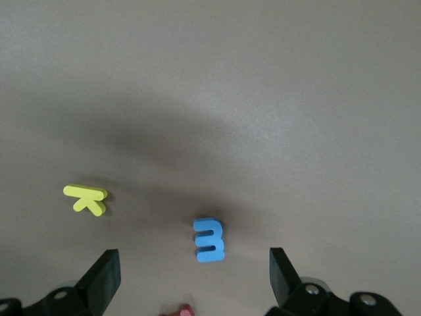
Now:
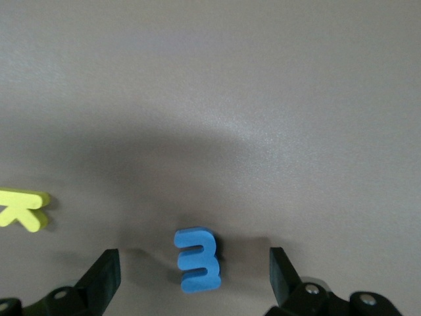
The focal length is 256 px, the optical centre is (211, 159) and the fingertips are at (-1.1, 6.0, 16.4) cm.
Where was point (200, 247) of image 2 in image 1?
[211, 231]
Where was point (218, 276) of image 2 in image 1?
[223, 252]
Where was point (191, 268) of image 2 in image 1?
[204, 246]
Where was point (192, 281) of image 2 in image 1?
[204, 254]
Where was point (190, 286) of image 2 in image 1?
[203, 257]
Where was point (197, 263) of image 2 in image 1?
[208, 242]
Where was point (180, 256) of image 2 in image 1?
[197, 237]
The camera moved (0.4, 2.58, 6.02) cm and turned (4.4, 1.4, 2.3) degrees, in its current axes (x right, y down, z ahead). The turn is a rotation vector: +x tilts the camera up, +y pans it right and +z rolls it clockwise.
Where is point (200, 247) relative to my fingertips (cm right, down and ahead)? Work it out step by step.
Same point in image 1: (211, 231)
Lens distortion: small
Without the rotation = (211, 231) rotated by (-4.4, -1.4, -2.3) degrees = (208, 253)
Disparity in x = 208 - 200 = 8 px, too small to triangulate
Depth: about 15.4 cm
Right of the camera = (x - centre x) * depth / focal length = (200 - 211) * 15.4 / 256 = -0.7 cm
Down from the camera = (y - centre y) * depth / focal length = (247 - 159) * 15.4 / 256 = 5.3 cm
Offset = (right, down, depth) - fingertips = (-0.7, 5.3, 15.4) - (-1.1, 6.0, 16.4) = (0.4, -0.7, -1.0) cm
Between the fingers? yes
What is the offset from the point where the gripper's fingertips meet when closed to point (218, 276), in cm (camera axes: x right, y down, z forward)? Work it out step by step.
Same point in image 1: (223, 252)
Lens distortion: small
Without the rotation = (223, 252) rotated by (-4.4, -1.4, -2.3) degrees = (221, 274)
Disparity in x = 221 - 218 = 3 px, too small to triangulate
Depth: about 14.9 cm
Right of the camera = (x - centre x) * depth / focal length = (218 - 211) * 14.9 / 256 = 0.4 cm
Down from the camera = (y - centre y) * depth / focal length = (276 - 159) * 14.9 / 256 = 6.8 cm
Offset = (right, down, depth) - fingertips = (0.4, 6.8, 14.9) - (-1.1, 6.0, 16.4) = (1.5, 0.8, -1.5) cm
Between the fingers? yes
